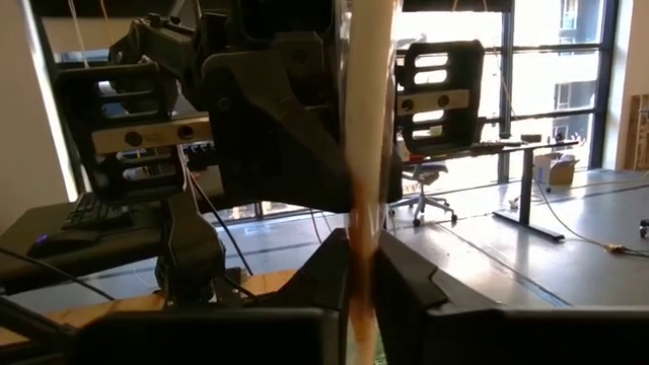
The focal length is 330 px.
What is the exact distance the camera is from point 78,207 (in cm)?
92.0

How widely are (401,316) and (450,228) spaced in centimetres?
316.1

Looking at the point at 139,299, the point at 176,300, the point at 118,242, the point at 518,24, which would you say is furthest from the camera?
the point at 518,24

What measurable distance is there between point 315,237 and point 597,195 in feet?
10.216

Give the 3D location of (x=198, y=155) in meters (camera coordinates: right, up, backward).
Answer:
(-0.060, 0.012, -0.148)

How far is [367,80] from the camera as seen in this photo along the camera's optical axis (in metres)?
0.074

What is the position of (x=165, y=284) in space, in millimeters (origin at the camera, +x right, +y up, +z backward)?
(-233, -145, -460)

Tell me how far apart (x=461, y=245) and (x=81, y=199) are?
2534 millimetres

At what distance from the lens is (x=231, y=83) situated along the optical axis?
4.71 inches

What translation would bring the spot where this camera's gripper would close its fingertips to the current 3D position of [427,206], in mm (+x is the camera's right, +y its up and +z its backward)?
(1023, -244, -3423)

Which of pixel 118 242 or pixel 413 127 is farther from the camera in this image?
pixel 118 242

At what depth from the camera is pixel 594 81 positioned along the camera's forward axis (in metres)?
4.136

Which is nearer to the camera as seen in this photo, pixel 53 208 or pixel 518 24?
pixel 53 208

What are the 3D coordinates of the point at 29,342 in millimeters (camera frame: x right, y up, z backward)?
(-437, -232, -473)

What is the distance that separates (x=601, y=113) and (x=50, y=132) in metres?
6.077

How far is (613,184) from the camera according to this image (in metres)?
3.901

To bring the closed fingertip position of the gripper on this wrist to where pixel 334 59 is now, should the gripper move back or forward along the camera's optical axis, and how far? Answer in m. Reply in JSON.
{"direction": "forward", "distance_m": 0.033}

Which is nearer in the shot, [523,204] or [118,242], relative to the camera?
[118,242]

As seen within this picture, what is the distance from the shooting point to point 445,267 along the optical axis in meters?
2.370

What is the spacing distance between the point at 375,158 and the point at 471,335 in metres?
0.045

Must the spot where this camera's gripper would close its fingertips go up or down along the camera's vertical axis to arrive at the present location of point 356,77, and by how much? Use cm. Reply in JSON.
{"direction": "up", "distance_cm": 4.2}

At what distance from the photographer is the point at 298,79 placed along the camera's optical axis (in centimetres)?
14.1

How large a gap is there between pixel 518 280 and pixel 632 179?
3137 millimetres

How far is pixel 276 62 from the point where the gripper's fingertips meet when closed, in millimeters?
72

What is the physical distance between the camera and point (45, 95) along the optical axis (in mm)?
2700

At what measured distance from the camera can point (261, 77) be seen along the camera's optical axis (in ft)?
0.392

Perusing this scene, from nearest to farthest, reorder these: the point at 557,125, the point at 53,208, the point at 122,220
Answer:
the point at 122,220, the point at 53,208, the point at 557,125
